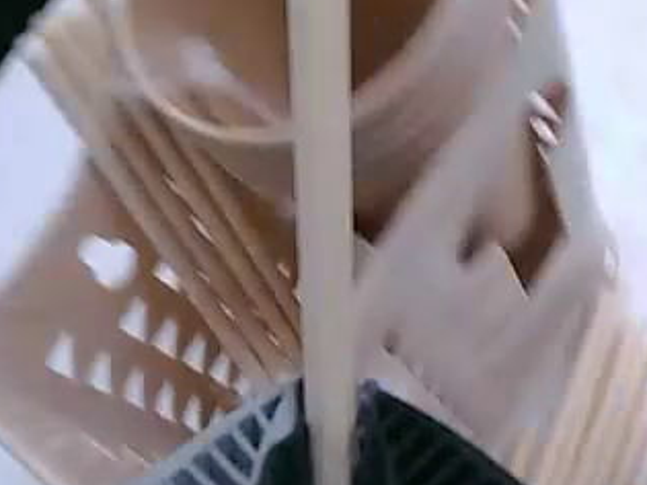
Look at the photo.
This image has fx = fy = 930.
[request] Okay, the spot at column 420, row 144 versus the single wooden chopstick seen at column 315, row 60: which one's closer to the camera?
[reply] The single wooden chopstick seen at column 315, row 60
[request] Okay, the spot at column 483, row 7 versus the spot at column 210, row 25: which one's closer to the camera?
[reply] The spot at column 483, row 7
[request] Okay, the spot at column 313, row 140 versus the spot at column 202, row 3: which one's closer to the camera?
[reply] The spot at column 313, row 140
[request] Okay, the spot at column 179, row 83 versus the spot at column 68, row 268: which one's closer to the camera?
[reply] The spot at column 179, row 83
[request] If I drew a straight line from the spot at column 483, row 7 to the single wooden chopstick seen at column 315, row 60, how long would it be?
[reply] Around 64 millimeters
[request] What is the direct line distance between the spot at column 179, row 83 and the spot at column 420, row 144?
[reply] Around 49 millimeters
